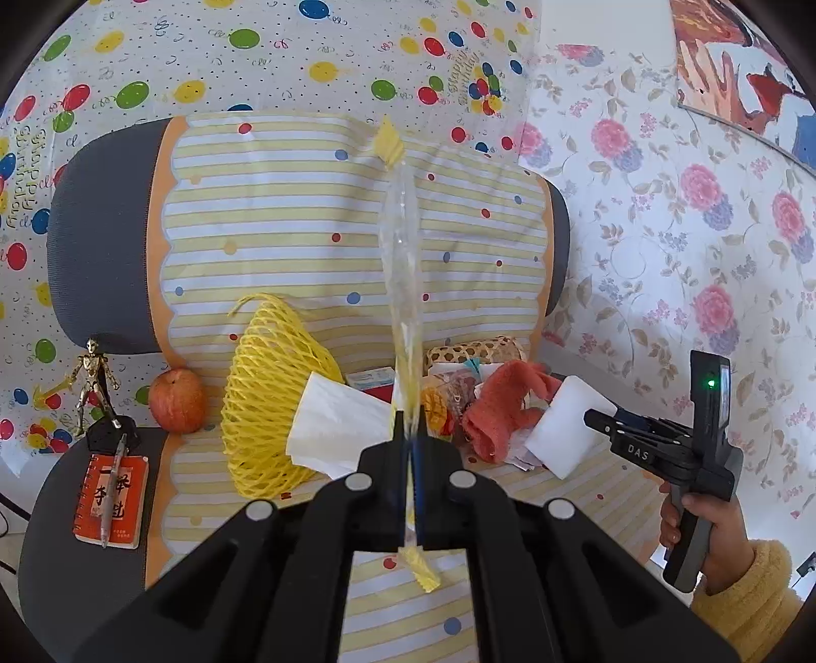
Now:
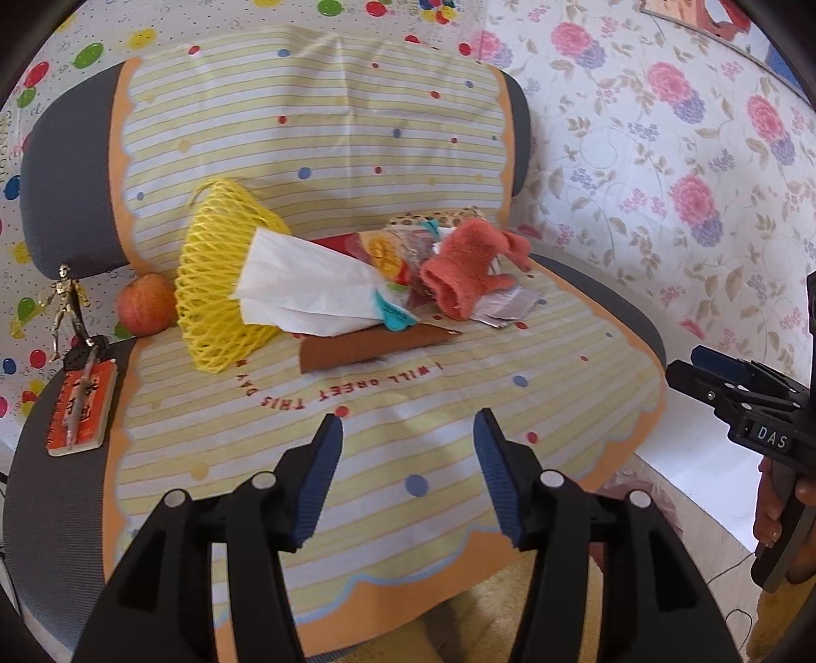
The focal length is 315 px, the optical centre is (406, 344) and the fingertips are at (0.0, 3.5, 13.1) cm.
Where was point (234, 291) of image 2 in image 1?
[284, 436]
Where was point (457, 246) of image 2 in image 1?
[497, 388]
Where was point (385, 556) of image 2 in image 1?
out of view
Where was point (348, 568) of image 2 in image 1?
out of view
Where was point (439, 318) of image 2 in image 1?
[474, 461]
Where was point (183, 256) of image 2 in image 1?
[231, 387]
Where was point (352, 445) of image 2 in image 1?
[399, 594]
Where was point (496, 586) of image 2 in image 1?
out of view
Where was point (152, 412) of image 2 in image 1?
[192, 528]
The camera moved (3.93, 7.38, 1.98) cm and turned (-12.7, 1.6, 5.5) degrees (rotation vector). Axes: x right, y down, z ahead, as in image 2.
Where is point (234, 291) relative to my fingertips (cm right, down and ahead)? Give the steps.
In image 1: (284, 436)
Lens distortion: too large to triangulate
Depth by eye ≈ 23.1 cm
Right of the camera ≈ -14.3 cm
Down from the camera ≈ -4.4 cm
From the fingertips = (right, down, depth) − fingertips = (-14.3, -4.4, 23.1) − (0.0, 3.5, 13.1) = (-14.3, -7.9, 10.0) cm
Between the fingers? no
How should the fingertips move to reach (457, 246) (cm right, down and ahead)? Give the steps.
In image 1: (497, 388)
Lens distortion: too large to triangulate
Depth by eye ≈ 34.3 cm
Right of the camera ≈ 5.8 cm
Down from the camera ≈ -11.2 cm
From the fingertips = (right, down, depth) − fingertips = (5.8, -11.2, 34.3) − (0.0, 3.5, 13.1) = (5.8, -14.7, 21.2) cm
Between the fingers? no
